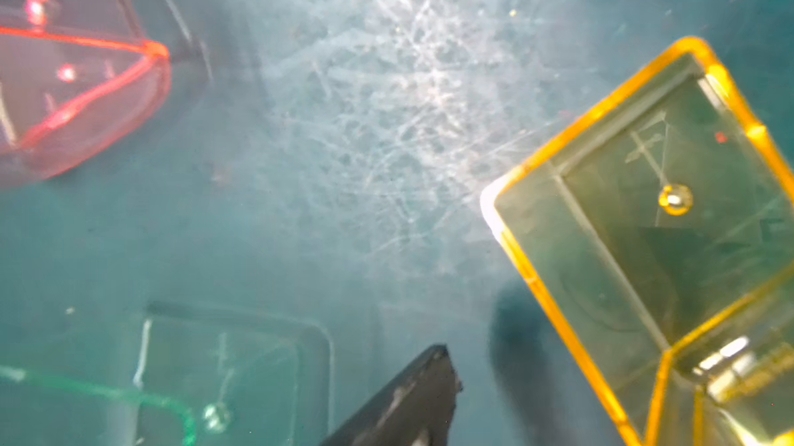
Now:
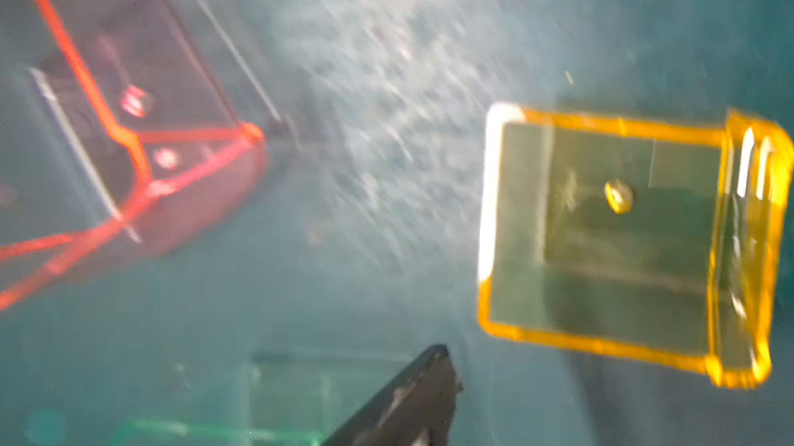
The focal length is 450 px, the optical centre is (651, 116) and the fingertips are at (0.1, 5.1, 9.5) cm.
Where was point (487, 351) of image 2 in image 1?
[403, 323]
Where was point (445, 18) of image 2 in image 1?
out of view
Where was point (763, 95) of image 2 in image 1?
[739, 45]
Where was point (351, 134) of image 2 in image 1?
[267, 62]
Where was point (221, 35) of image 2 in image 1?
out of view
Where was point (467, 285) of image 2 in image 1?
[385, 247]
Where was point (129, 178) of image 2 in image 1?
[27, 95]
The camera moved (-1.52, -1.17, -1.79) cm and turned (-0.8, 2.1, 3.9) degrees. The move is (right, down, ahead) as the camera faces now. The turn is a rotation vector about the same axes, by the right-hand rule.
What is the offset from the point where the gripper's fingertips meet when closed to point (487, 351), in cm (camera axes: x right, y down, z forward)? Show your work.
Match in image 1: (403, 323)
Lens distortion: small
With the camera's turn undone = (403, 323) rotated by (0.8, -2.1, -3.9) degrees = (398, 337)
Disparity in x = 398 - 487 = -89 px
Pixels from centre = 398 - 651 = -253 px
Depth = (focal length · move right - pixels from centre · move ahead) / disparity = (450 · (-1.52) - (-253) · (-1.79)) / (-89) = (-684 - 452.87) / (-89) = -1136.87 / (-89) = 12.8 cm
Right of the camera ≈ -4.7 cm
Down from the camera ≈ 6.3 cm
From the fingertips = (right, down, depth) - fingertips = (-4.7, 6.3, 12.8) - (0.1, 5.1, 9.5) = (-4.8, 1.2, 3.3) cm
If I closed now, would that point be between the fingertips? no
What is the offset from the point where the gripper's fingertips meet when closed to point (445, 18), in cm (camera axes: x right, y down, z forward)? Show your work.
Match in image 1: out of view, so can't triangulate
Depth ≈ 11.9 cm
Right of the camera ≈ -5.5 cm
Down from the camera ≈ -2.4 cm
From the fingertips = (right, down, depth) - fingertips = (-5.5, -2.4, 11.9) - (0.1, 5.1, 9.5) = (-5.6, -7.5, 2.4) cm
If I closed now, would that point be between the fingertips? no
